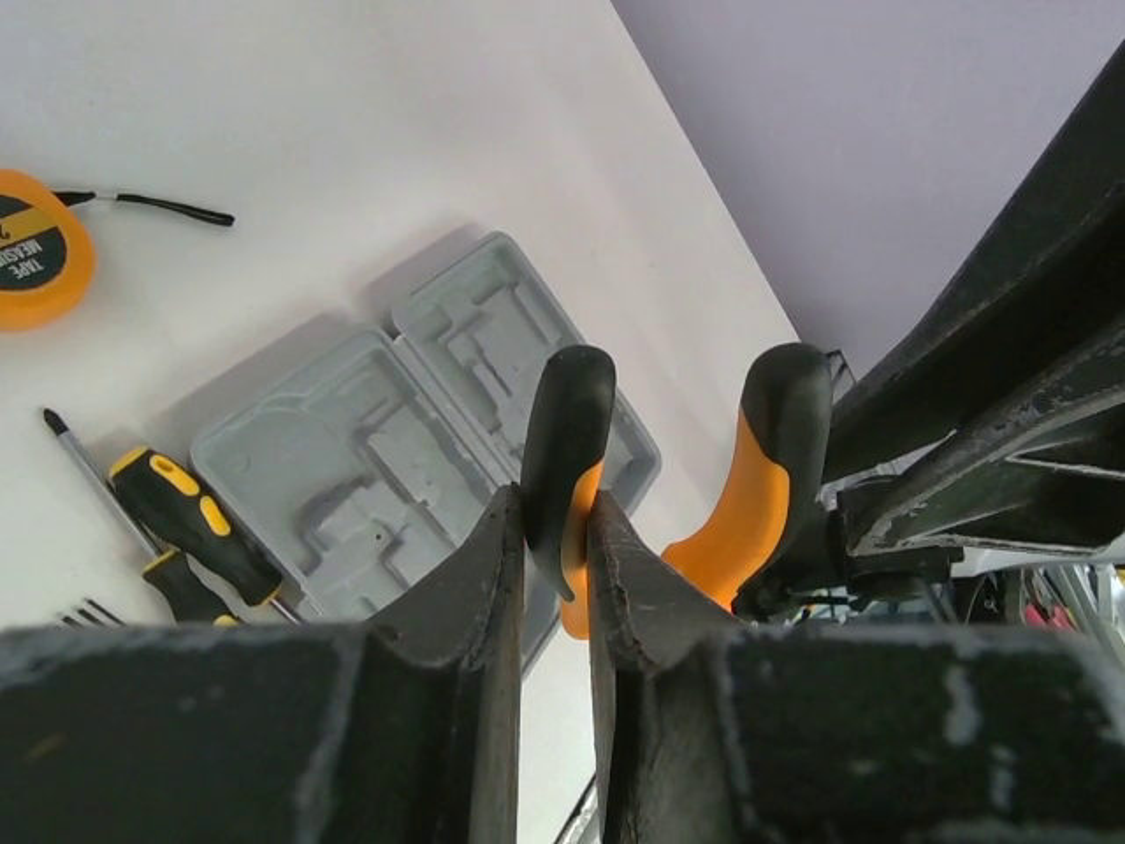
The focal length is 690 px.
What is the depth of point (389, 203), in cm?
41.7
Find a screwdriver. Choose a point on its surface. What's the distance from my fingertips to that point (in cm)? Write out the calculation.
Where the fingertips would meet: pixel (557, 508), depth ≈ 14.9 cm
Screwdriver: pixel (162, 496), depth ≈ 27.3 cm
Ahead = object depth − fingertip depth = 27.3 − 14.9 = 12.4 cm
Right of the fingertips ≈ -16.1 cm
Down from the fingertips ≈ 1.1 cm
Straight-line distance = √(ahead² + right² + down²) = √(12.4² + (-16.1)² + 1.1²) = 20.4 cm
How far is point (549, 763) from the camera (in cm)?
39.0
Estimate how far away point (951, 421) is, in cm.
16.4
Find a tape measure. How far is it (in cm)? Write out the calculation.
Position in the image: (48, 259)
Opposite edges: (47, 189), (47, 322)
Apparent size = 322 − 189 = 133 px
True size ≈ 5.5 cm
Depth = focal length × true size ÷ apparent size = 690 × 5.5 ÷ 133 = 28.5 cm
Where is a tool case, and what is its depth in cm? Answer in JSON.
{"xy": [364, 465], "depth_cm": 35.1}
